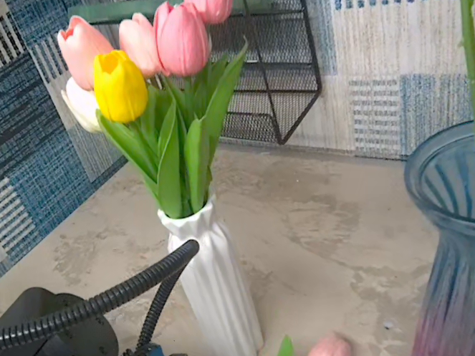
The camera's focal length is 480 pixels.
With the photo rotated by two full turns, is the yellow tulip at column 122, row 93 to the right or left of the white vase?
left
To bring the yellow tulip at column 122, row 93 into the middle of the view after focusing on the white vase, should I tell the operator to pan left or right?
left
